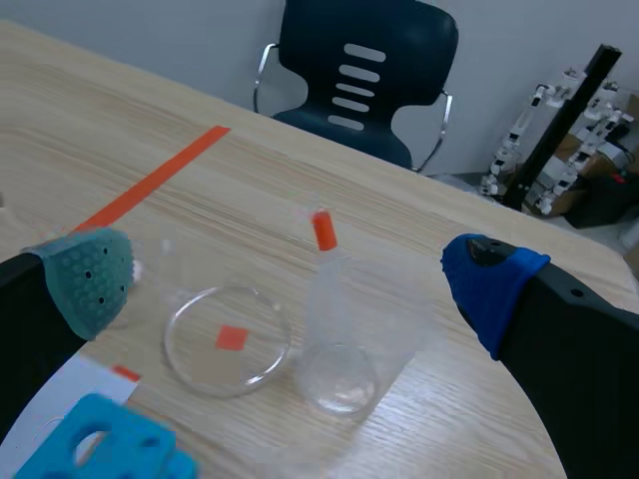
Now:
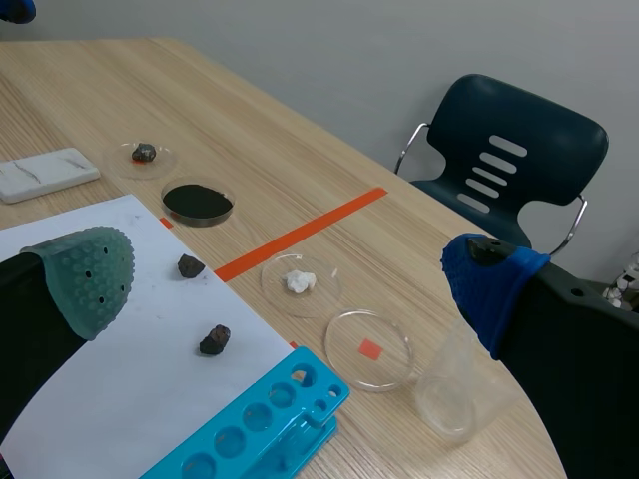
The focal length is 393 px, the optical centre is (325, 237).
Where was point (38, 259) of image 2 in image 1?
on the gripper
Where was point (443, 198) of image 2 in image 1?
[313, 125]
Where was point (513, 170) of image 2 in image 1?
[376, 78]
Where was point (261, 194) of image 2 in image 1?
[47, 170]
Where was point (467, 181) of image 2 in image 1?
[334, 100]
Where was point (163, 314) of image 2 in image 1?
out of view
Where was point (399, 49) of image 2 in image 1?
out of view
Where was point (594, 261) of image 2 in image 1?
[469, 155]
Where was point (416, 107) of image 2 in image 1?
[260, 27]
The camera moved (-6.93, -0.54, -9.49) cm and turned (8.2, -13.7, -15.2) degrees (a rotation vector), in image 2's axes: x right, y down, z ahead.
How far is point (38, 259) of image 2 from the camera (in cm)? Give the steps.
In image 1: it moves with the camera, so can't triangulate
Estimated depth: about 8.0 cm
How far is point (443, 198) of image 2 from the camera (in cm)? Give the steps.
In image 1: (313, 125)
Lens distortion: small
With the camera's turn undone = (313, 125) rotated by (-8.2, 13.7, 15.2) degrees = (429, 194)
Parallax in x = 429 - 443 = -14 px
Pixels from centre = 429 - 325 = 104 px
Depth = (focal length * move right - pixels from centre * move ahead) / parallax = (393 * (-6.93) - 104 * (-9.49)) / (-14) = (-2723.49 - (-986.96)) / (-14) = -1736.53 / (-14) = 124.0 cm
